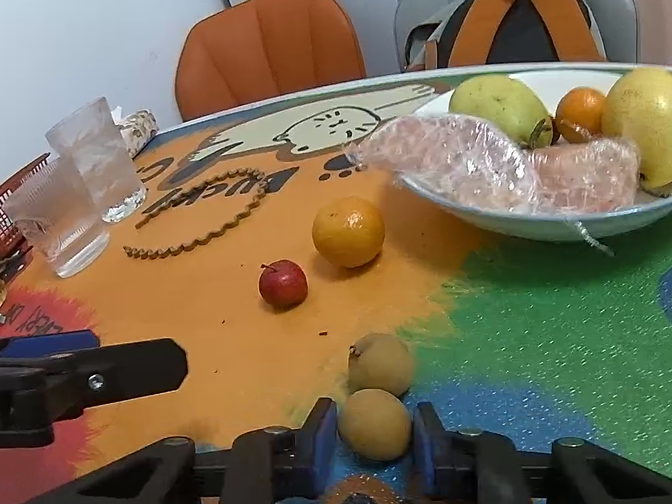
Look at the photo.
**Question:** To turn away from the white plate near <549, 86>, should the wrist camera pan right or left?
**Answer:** Left

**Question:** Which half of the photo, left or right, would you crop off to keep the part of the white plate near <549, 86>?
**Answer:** Left

